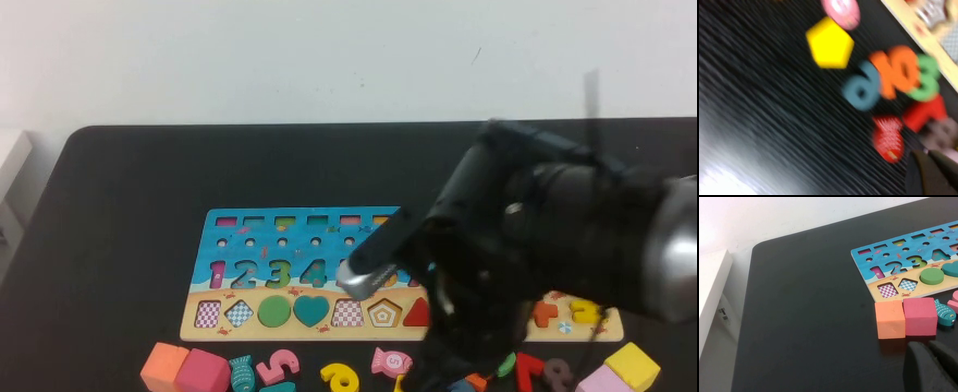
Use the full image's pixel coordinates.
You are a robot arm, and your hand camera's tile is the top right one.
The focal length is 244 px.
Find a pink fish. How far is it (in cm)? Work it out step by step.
Pixel: (841, 11)
Opposite edges: (827, 15), (860, 15)
Apparent size = 860 - 827 = 33 px
Real size: about 2.9 cm
Distance = focal length * real size / apparent size = 244 * 2.9 / 33 = 21.4 cm
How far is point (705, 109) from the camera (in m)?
0.203
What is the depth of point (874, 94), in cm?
22.7
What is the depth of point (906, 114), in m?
0.246
